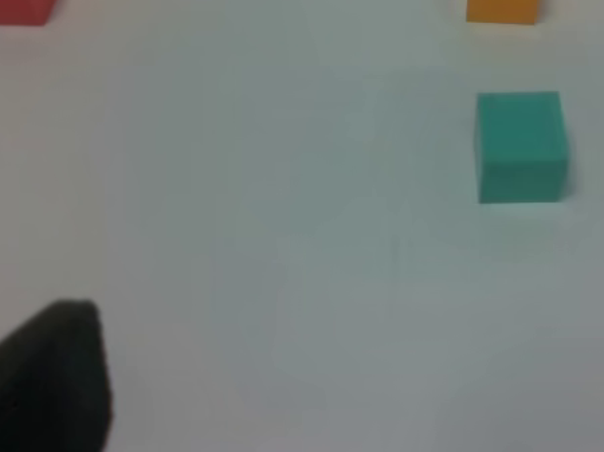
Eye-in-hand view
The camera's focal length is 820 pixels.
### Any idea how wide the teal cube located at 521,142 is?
4.2 cm.

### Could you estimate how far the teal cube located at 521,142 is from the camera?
38.4 cm.

